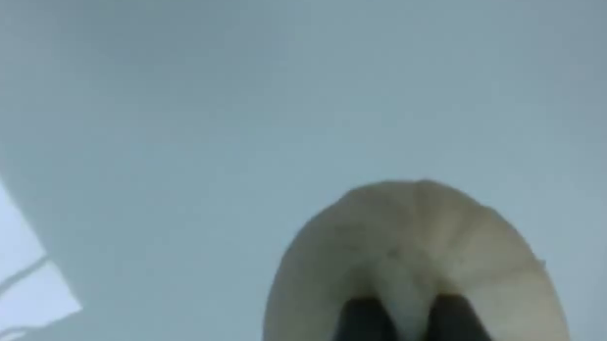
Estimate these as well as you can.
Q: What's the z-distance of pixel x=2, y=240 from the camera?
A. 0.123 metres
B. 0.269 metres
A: B. 0.269 metres
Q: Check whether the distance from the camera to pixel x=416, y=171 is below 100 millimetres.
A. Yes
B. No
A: B. No
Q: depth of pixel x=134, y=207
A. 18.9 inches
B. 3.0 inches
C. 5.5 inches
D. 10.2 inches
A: D. 10.2 inches
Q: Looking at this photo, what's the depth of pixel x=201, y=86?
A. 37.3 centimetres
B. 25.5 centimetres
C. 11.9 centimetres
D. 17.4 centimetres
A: B. 25.5 centimetres
